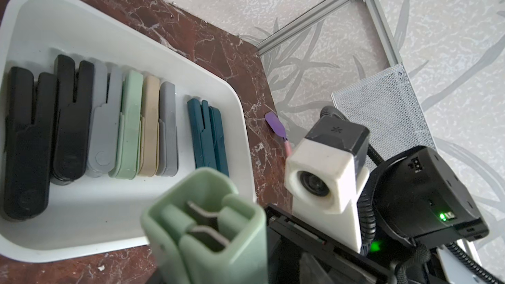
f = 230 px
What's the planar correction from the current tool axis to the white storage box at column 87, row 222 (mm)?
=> To line the gripper up with the white storage box at column 87, row 222 in its own frame, it should move 173 millimetres left and 115 millimetres down.
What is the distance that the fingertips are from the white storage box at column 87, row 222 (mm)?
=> Distance from the claw tips to the white storage box at column 87, row 222 is estimated at 245 millimetres.
